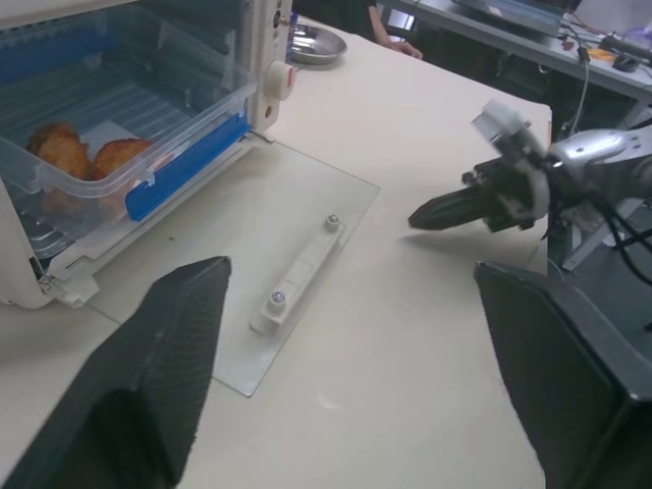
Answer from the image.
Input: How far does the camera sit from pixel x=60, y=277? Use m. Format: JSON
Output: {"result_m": 0.243}
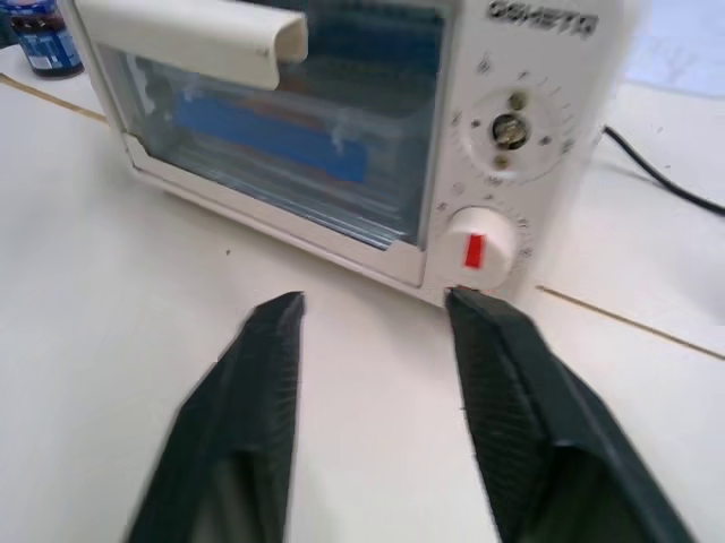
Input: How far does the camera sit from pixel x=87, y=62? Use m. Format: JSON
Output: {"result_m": 0.299}
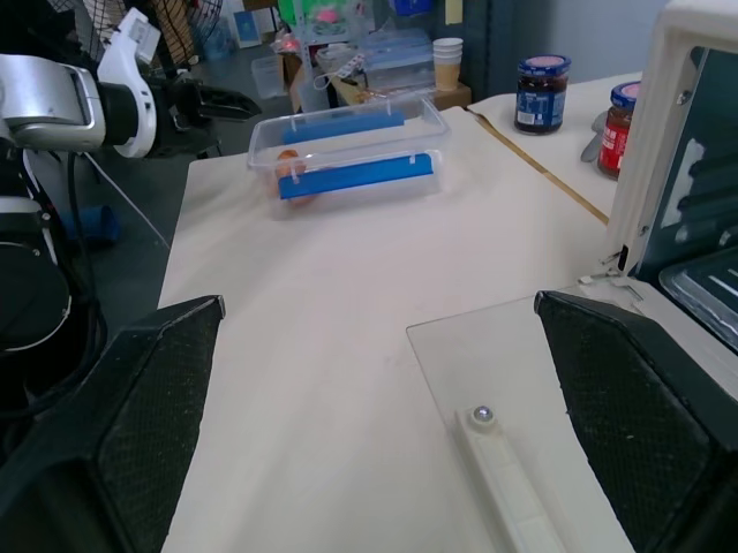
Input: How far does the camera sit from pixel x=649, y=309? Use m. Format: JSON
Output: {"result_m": 0.265}
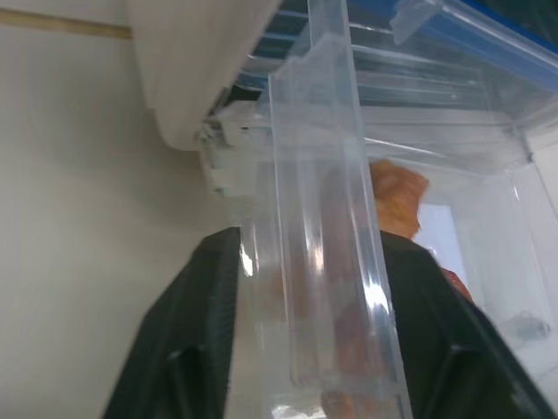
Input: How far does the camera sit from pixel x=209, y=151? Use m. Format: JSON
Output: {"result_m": 0.136}
